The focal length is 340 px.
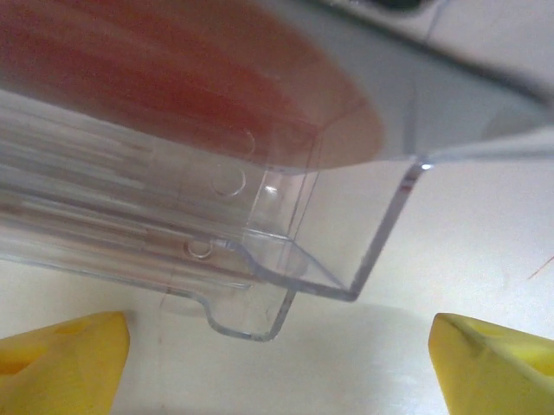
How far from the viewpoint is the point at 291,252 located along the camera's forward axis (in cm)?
10.2

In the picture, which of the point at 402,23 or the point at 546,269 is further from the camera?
the point at 546,269

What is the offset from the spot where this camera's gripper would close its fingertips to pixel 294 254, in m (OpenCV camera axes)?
(0.004, -0.019, 0.009)

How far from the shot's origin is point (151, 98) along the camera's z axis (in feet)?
0.274

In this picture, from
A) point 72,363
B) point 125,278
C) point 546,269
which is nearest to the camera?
point 72,363

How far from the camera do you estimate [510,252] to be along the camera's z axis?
0.377 feet

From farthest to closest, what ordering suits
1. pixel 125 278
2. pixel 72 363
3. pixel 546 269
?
pixel 546 269 → pixel 125 278 → pixel 72 363

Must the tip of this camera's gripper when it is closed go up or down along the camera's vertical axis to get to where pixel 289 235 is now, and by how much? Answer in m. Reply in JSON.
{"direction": "up", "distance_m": 0.025}

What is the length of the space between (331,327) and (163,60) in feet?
0.306

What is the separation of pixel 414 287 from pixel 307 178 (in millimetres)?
54

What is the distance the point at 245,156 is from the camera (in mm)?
91

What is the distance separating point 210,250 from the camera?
0.321 feet

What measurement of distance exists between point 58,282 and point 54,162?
34mm

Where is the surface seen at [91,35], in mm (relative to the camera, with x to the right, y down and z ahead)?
(-42, -40, 77)

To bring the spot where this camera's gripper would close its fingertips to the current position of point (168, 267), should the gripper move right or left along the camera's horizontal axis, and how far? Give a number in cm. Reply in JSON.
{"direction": "left", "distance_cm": 3.2}

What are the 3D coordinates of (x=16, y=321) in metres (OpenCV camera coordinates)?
(-0.073, 0.032, 0.095)

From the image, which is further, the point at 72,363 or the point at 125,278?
the point at 125,278

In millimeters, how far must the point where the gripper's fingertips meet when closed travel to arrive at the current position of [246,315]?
16

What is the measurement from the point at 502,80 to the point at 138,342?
0.132 metres

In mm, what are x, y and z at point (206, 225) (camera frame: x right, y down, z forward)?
(-19, 5, 95)

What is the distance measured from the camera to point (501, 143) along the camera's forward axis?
102mm

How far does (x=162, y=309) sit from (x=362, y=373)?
7.4 cm

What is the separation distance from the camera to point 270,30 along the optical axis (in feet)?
0.272

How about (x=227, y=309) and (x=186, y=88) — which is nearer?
(x=186, y=88)

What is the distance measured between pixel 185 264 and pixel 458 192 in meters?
0.086

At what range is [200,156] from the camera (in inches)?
3.53

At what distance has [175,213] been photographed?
0.305 ft
